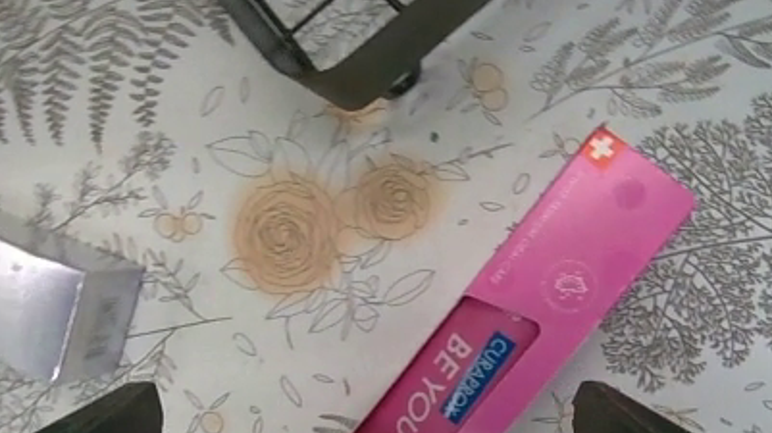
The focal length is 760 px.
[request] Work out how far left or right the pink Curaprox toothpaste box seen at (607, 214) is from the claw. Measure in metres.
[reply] 0.069 right
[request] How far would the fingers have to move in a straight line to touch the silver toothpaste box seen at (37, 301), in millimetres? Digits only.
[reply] 159
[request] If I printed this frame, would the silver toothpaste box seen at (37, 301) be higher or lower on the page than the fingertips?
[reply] higher
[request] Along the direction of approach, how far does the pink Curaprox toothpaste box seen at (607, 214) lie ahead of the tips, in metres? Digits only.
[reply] 0.078
